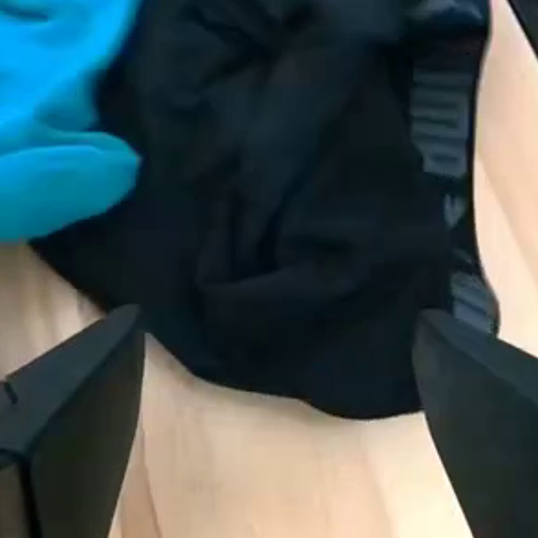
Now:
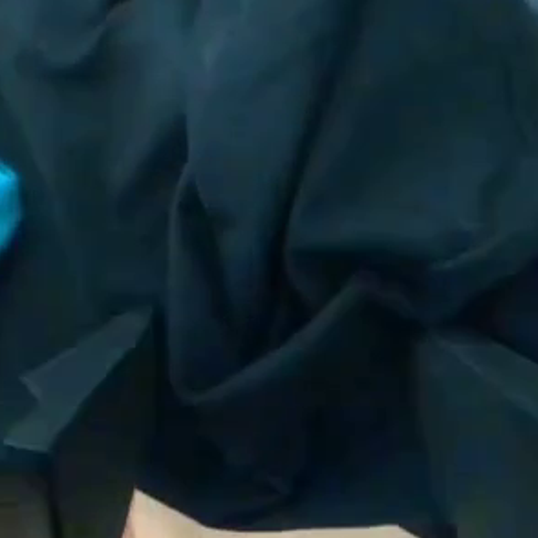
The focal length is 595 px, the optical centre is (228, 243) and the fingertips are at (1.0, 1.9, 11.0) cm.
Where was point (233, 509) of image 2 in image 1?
[205, 363]
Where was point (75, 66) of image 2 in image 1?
[187, 110]
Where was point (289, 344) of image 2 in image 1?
[266, 276]
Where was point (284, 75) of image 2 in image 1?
[295, 150]
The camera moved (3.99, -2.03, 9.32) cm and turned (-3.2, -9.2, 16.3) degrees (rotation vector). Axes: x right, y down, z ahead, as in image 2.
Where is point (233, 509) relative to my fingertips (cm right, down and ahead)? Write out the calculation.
In image 1: (205, 363)
Lens distortion: small
Without the rotation = (205, 363) rotated by (3.2, 9.2, -16.3) degrees = (330, 318)
Disparity in y = 318 - 509 = -191 px
Pixels from centre = 318 - 243 = 75 px
Depth = (focal length * move down - pixels from centre * move ahead) / disparity = (595 * (-2.03) - 75 * 9.32) / (-191) = (-1207.85 - 699) / (-191) = -1906.85 / (-191) = 10.0 cm
Right of the camera = (x - centre x) * depth / focal length = (233 - 228) * 10.0 / 595 = 0.1 cm
Down from the camera = (y - centre y) * depth / focal length = (509 - 243) * 10.0 / 595 = 4.5 cm
Offset = (right, down, depth) - fingertips = (0.1, 4.5, 10.0) - (1.0, 1.9, 11.0) = (-0.9, 2.6, -1.0) cm
Would the fingertips close on that exact spot? no
